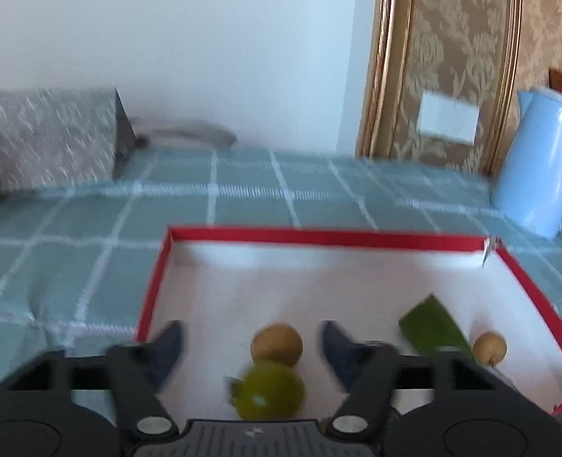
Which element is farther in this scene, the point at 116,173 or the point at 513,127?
the point at 513,127

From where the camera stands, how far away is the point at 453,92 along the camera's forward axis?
2.044ft

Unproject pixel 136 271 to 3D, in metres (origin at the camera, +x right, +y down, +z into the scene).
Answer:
(-0.116, 0.034, 0.248)

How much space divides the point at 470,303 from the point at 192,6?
659 mm

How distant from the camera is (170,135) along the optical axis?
0.54 metres

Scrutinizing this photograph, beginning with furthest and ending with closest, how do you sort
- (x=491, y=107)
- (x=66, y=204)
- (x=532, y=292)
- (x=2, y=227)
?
(x=491, y=107), (x=66, y=204), (x=2, y=227), (x=532, y=292)

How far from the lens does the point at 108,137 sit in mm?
355

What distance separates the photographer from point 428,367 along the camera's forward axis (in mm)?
84

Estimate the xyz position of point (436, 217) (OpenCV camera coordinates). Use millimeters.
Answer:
(209, -17, 414)

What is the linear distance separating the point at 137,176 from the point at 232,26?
0.39 m

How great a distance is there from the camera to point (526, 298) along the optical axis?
0.24 meters

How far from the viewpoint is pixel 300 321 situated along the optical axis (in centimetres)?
22.3

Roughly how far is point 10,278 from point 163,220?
161 mm

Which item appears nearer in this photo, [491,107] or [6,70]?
[6,70]

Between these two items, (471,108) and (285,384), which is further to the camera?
(471,108)

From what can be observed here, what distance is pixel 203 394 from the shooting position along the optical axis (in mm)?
164

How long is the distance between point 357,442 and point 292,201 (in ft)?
1.12

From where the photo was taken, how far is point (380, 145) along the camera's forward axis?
649 millimetres

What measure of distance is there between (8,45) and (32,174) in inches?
17.84

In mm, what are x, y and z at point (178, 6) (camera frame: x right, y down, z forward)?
(-189, -439, 524)

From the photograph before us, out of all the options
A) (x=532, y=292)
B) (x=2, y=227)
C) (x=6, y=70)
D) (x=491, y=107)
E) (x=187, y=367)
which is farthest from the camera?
(x=491, y=107)

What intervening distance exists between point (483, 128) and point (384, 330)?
0.69m

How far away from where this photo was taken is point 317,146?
731 millimetres
